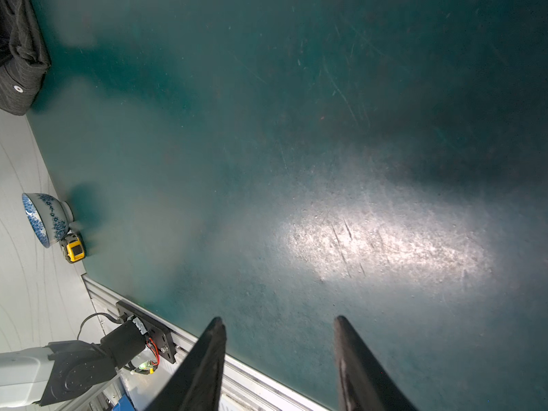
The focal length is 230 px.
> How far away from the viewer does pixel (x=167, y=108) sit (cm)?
24.3 centimeters from the camera.
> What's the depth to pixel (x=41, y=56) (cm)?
Estimated at 35.8 centimeters.
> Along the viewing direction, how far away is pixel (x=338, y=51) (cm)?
Roughly 13.9 centimeters.
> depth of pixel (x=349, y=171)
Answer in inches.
Pixel (x=349, y=171) sits about 6.2 inches away.
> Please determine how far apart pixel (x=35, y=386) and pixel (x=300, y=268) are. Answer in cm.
They're about 40.3 centimeters apart.
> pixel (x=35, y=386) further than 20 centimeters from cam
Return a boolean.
True
